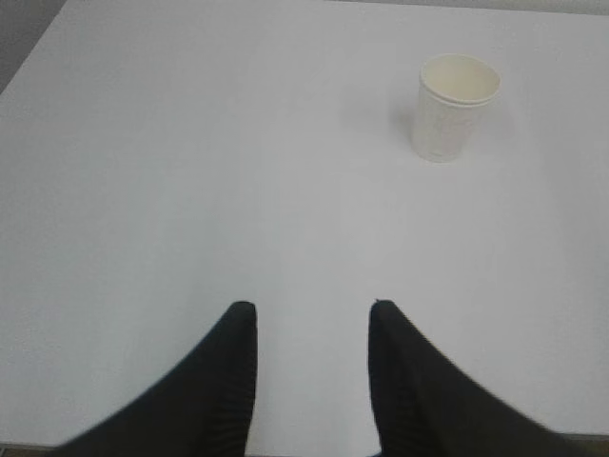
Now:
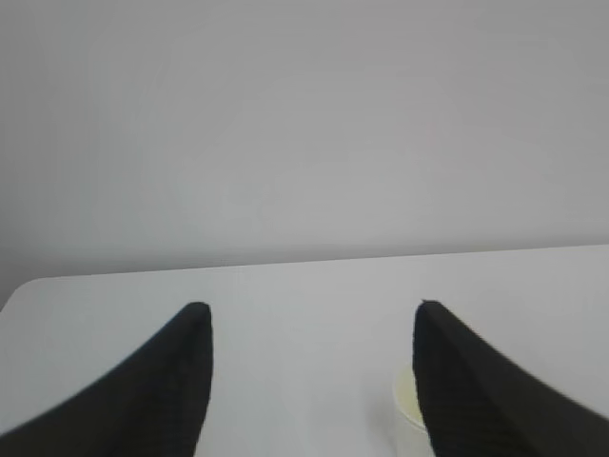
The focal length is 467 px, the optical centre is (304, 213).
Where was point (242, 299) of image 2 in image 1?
[286, 21]
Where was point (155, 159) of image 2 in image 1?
out of view
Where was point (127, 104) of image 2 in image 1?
out of view
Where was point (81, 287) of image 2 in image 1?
out of view
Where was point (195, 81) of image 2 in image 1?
out of view
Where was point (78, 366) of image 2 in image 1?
[140, 53]
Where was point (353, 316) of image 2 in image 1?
[391, 44]
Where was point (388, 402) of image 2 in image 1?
[412, 106]
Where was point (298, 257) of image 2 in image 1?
out of view
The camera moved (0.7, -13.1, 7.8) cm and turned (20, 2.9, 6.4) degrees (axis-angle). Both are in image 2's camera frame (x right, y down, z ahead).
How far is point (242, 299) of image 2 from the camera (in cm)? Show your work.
In image 1: (286, 21)
Lens distortion: small
With the camera's turn undone = (286, 21) rotated by (-20, -2.9, -6.4) degrees = (253, 197)
Shift in y = 197 − 299 = -102 px
Pixels from centre = 197 − 213 = -16 px
Depth = (focal length × move down − pixels from centre × move ahead) / shift = (467 × (-13.1) − (-16) × 7.8) / (-102) = (-6117.7 − (-124.8)) / (-102) = -5992.9 / (-102) = 58.8 cm
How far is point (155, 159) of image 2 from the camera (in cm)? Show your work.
In image 1: out of view, so can't triangulate
Estimated depth ≈ 57.3 cm
